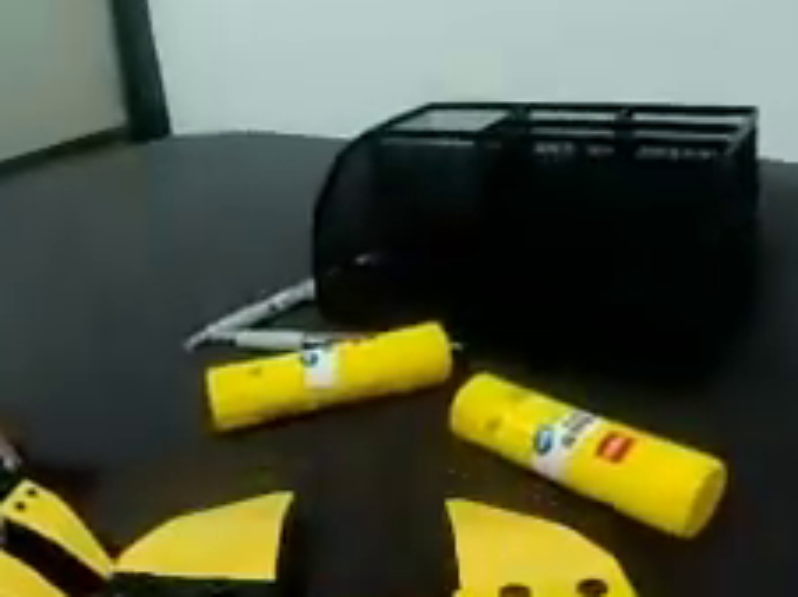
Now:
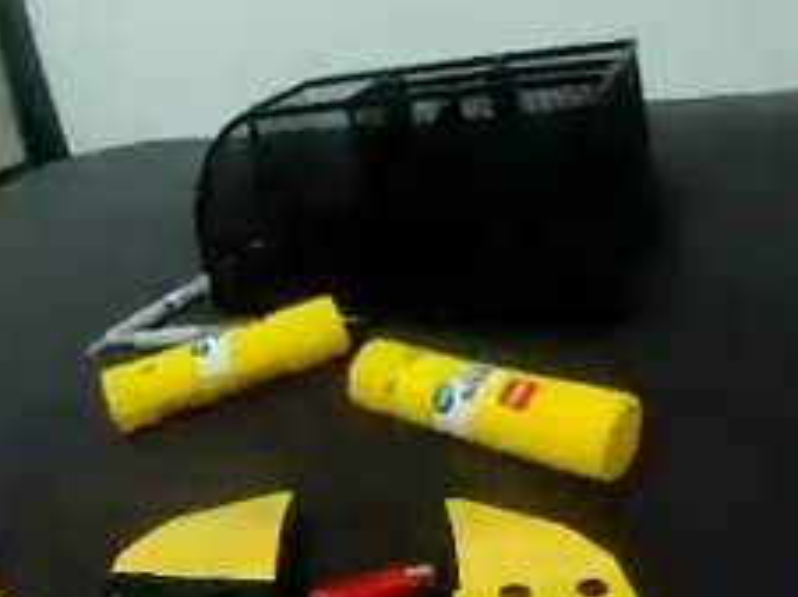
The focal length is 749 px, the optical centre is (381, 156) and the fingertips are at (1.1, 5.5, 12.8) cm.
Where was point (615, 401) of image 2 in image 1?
[704, 464]
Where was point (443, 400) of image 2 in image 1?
[542, 443]
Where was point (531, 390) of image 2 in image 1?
[628, 444]
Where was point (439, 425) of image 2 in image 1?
[536, 466]
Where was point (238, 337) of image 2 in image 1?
[347, 352]
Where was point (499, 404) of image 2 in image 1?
[596, 454]
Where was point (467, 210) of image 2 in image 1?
[579, 255]
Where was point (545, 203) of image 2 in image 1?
[656, 258]
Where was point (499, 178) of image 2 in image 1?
[613, 227]
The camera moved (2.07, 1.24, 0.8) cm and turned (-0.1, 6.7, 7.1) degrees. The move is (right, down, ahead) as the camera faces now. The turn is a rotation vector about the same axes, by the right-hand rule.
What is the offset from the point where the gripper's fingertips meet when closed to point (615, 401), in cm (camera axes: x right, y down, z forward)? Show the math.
Match in image 1: (704, 464)
Lens distortion: too large to triangulate
Estimated depth ≈ 21.6 cm
Right of the camera ≈ 7.3 cm
Down from the camera ≈ 7.6 cm
Offset = (right, down, depth) − fingertips = (7.3, 7.6, 21.6) − (1.1, 5.5, 12.8) = (6.2, 2.1, 8.8) cm
Is that point where the fingertips would close? no
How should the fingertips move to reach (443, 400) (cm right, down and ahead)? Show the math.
Match in image 1: (542, 443)
Lens distortion: too large to triangulate
Estimated depth ≈ 25.0 cm
Right of the camera ≈ 2.2 cm
Down from the camera ≈ 8.5 cm
Offset = (right, down, depth) − fingertips = (2.2, 8.5, 25.0) − (1.1, 5.5, 12.8) = (1.1, 3.0, 12.2) cm
Is that point where the fingertips would close? no
